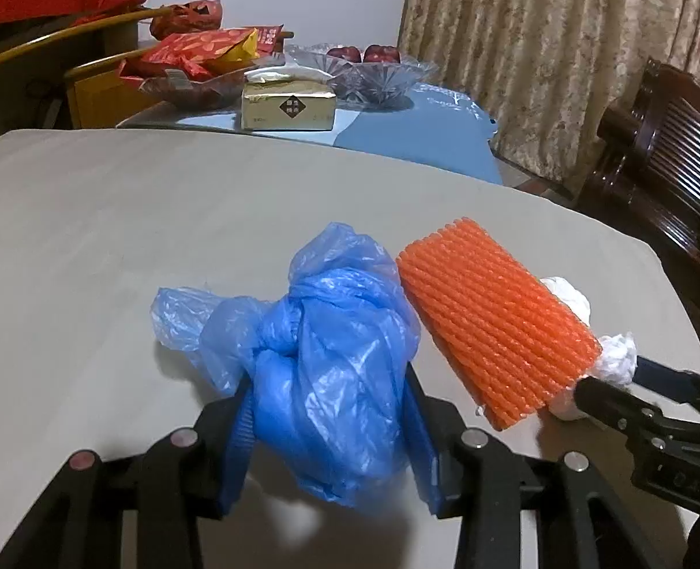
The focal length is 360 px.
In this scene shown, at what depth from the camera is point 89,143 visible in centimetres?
37.7

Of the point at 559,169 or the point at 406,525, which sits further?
the point at 559,169

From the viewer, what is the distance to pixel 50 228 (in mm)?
237

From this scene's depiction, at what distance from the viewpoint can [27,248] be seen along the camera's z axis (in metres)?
0.214

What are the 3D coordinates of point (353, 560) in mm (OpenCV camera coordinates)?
(3, 113, 114)

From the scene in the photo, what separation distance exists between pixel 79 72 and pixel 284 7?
3.768 feet

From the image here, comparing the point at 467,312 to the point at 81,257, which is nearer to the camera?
the point at 467,312

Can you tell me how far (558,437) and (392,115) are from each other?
51.2 cm

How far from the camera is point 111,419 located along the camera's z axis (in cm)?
13.9

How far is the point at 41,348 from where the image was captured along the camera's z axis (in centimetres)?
15.5

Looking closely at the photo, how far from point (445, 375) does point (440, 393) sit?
1.3cm

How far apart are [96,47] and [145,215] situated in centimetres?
95.4

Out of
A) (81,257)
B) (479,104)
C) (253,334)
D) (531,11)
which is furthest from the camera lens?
(479,104)

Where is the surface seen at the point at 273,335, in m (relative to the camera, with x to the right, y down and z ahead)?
(-0.024, 0.016, 0.110)

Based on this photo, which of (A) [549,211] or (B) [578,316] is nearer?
(B) [578,316]

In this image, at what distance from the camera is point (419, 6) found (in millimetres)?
1774

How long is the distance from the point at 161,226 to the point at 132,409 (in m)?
0.159

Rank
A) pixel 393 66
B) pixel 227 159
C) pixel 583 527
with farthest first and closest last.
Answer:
pixel 393 66 → pixel 227 159 → pixel 583 527

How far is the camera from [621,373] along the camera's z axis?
0.145 metres

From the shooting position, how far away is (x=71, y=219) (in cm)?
24.8

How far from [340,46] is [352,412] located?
0.682 meters

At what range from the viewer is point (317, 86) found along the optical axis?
1.306 ft

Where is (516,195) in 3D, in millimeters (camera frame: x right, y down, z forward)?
(188, -99, 361)
